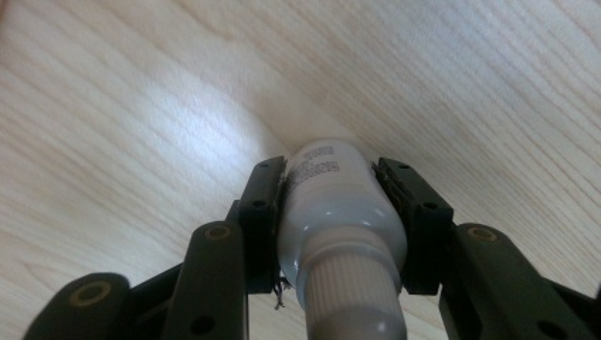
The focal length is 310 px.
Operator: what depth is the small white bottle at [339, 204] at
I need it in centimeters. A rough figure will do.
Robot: 7 centimeters
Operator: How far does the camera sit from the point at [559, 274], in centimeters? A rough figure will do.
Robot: 14 centimeters
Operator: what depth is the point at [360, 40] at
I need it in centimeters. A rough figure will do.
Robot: 10 centimeters
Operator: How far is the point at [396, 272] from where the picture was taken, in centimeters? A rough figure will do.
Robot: 7 centimeters
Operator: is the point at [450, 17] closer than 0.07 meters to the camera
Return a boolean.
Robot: False
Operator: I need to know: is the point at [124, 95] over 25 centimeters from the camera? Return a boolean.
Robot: False
